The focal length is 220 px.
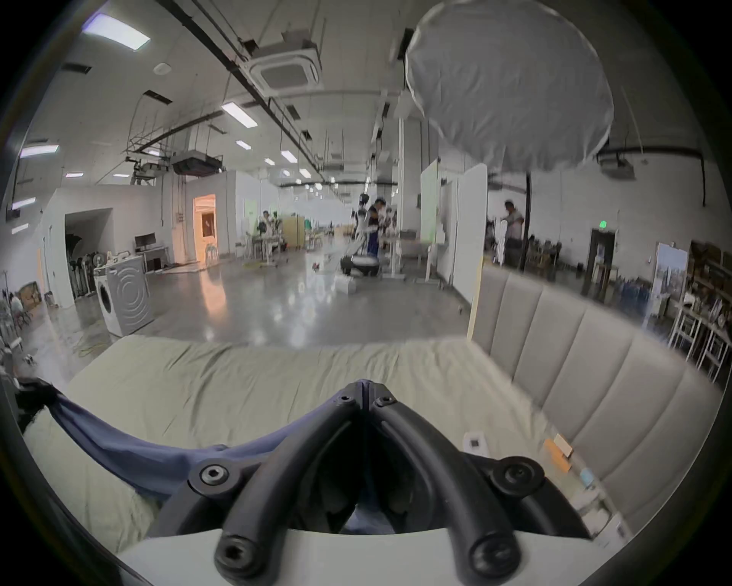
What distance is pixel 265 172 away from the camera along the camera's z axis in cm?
633.9

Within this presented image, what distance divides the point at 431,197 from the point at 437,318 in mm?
2369

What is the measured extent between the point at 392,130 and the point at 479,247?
5.766 m

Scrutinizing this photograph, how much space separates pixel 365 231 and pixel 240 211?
4.851 meters

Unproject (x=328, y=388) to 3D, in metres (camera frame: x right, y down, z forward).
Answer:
(-0.117, 0.297, 0.624)

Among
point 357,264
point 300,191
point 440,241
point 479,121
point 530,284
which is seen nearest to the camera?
point 530,284

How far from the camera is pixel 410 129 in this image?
4.814 m

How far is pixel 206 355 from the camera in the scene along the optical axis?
723mm

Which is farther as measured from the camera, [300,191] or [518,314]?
[300,191]

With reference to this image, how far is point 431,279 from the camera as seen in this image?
12.404 ft

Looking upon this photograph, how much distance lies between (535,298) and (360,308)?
7.054ft

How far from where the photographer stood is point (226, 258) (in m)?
5.994

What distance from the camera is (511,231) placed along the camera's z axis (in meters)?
3.372

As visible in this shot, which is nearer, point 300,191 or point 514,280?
point 514,280

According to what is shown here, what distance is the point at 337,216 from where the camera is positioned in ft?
22.568

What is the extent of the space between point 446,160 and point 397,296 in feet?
16.081

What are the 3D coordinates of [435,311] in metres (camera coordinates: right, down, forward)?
(0.826, 0.212, 2.477)

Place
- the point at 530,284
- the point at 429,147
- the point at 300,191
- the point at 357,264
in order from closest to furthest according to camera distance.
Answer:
the point at 530,284, the point at 357,264, the point at 429,147, the point at 300,191

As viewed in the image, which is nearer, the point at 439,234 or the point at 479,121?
the point at 479,121

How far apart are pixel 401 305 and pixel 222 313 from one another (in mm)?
2262

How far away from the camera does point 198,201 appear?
5.390m

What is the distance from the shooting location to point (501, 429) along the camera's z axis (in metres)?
0.425

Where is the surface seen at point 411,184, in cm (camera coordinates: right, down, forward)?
(122.0, -292.1, 524.9)
